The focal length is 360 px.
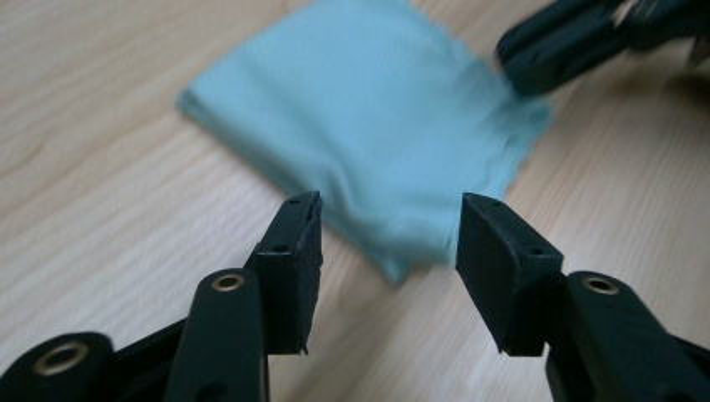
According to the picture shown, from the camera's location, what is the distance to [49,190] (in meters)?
0.132

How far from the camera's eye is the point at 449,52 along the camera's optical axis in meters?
0.190

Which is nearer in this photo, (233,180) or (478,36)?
(233,180)

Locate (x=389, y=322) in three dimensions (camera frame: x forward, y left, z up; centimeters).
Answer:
(12.6, -1.3, -4.2)

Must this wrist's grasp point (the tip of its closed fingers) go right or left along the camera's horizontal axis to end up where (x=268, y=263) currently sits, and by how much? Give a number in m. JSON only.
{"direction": "left", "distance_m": 0.027}

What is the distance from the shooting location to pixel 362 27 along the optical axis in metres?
0.190

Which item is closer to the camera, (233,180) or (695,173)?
(233,180)

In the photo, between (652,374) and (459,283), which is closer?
(652,374)

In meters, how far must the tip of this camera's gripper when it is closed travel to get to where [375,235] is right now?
0.024

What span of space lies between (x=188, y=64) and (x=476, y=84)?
0.457 feet

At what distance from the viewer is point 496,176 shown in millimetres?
159

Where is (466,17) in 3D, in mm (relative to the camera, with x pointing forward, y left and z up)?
(205, -64, 104)

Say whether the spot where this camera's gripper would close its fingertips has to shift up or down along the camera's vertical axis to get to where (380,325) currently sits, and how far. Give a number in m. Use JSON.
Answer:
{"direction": "down", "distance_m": 0.037}

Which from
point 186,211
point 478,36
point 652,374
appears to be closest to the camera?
point 652,374

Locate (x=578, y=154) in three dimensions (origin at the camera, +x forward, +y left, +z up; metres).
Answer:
(0.172, -0.107, 0.022)

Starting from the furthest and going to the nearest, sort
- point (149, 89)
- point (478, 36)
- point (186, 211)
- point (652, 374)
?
point (478, 36)
point (149, 89)
point (186, 211)
point (652, 374)

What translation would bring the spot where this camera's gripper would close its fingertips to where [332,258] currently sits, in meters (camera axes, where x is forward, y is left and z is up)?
(0.021, 0.018, -0.015)

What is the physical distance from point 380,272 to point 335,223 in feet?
0.082

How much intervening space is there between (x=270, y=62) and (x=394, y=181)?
7.9 cm

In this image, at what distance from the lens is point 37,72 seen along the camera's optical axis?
0.506ft

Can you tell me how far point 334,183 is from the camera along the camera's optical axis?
142 mm

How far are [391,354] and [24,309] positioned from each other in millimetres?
119

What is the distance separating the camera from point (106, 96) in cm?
15.3

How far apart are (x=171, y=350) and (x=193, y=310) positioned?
0.035 feet

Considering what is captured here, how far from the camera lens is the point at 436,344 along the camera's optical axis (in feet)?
0.409

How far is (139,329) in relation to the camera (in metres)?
0.116

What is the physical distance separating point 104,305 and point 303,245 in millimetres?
85
